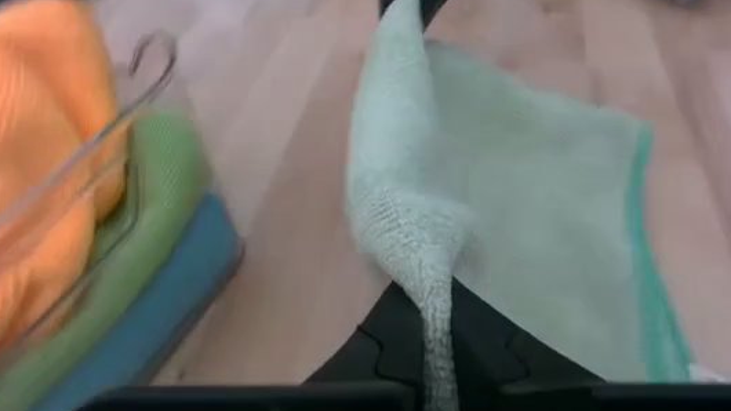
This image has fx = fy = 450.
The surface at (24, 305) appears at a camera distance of 14 centimetres.
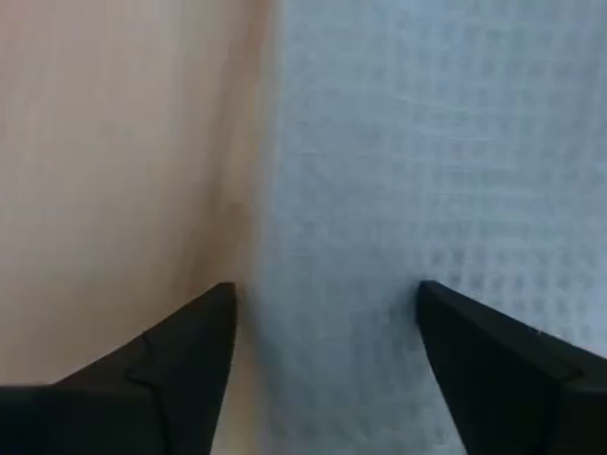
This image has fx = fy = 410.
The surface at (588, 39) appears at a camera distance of 12 centimetres.
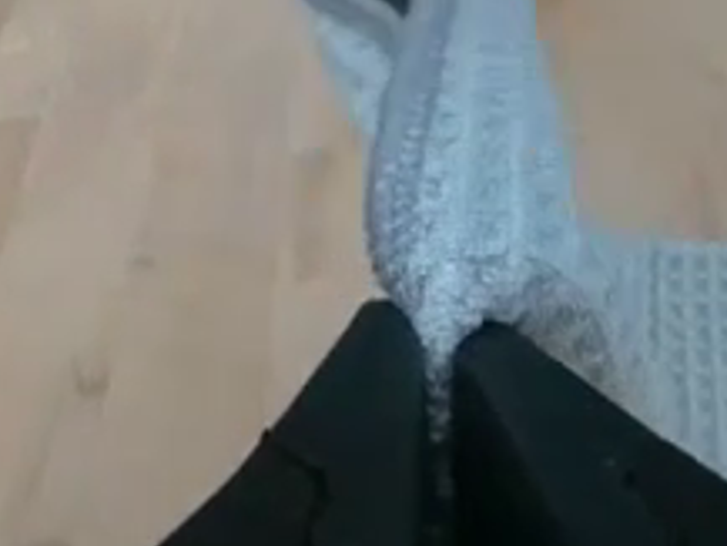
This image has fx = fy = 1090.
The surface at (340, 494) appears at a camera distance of 7 centimetres.
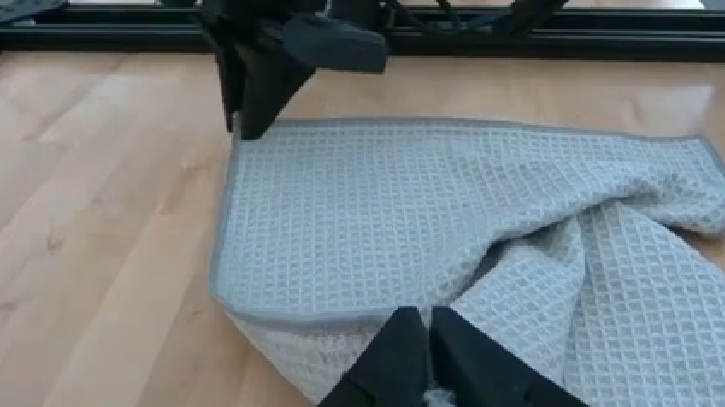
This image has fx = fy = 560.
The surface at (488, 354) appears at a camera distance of 8 centimetres.
